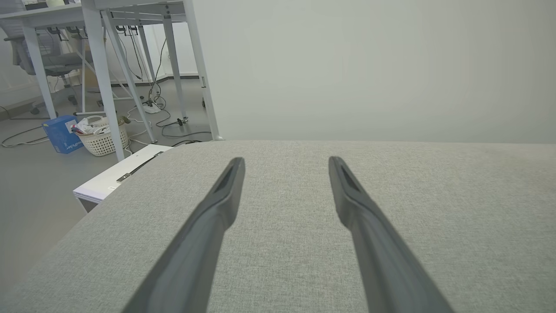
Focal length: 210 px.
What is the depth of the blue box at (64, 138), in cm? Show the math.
True span ≈ 22.8 cm
Opposite edges: (57, 117), (69, 152)
Span in the image = √((69 - 57)² + (152 - 117)²) = 37 px
Distance = focal length × true span / span in the image = 210 × 22.8 / 37 = 129.4 cm
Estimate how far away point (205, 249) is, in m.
0.064
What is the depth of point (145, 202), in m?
0.326
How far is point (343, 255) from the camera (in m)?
0.225
